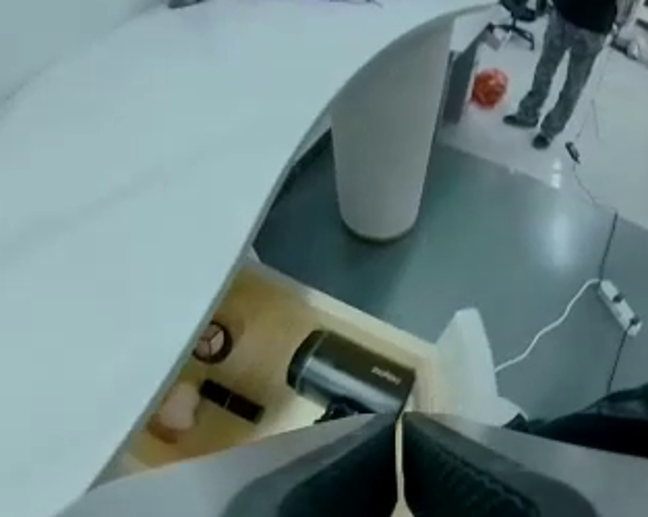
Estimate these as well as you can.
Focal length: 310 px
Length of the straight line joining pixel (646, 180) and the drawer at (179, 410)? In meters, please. 2.578 m
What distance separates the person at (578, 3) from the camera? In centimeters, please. 96.6 cm
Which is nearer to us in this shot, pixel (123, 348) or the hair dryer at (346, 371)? Pixel (123, 348)
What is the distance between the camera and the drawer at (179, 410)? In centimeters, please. 31.8 cm
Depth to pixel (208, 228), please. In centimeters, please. 17.3 cm
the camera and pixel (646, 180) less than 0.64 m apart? No
